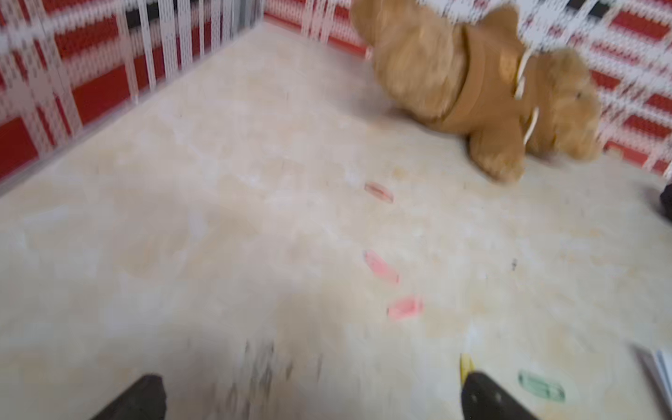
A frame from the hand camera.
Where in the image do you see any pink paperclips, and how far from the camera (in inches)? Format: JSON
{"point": [379, 267], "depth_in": 9.1}
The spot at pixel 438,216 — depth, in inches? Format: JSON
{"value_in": 11.3}
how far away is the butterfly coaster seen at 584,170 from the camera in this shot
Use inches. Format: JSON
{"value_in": null}
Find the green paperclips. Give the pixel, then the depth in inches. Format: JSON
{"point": [541, 385], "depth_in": 8.1}
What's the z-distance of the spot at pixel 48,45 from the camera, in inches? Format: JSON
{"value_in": 9.3}
